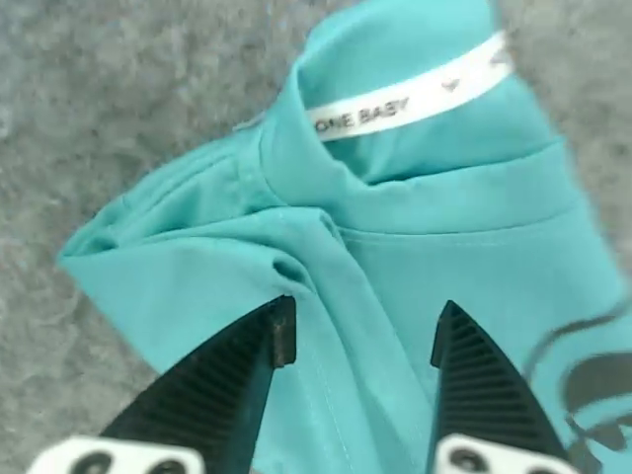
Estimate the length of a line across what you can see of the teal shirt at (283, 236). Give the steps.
True span: about 15.7 cm
Edges: (72, 236), (602, 236)
Span in pixels = 602 - 72 = 530 px
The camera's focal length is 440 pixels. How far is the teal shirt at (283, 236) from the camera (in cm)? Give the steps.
Distance = focal length * true span / span in pixels = 440 * 15.7 / 530 = 13.0 cm
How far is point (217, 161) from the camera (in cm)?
11.6
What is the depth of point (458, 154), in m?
0.119
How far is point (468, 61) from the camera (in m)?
0.105
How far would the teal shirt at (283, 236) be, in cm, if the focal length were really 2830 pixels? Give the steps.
Distance = focal length * true span / span in pixels = 2830 * 15.7 / 530 = 83.8 cm
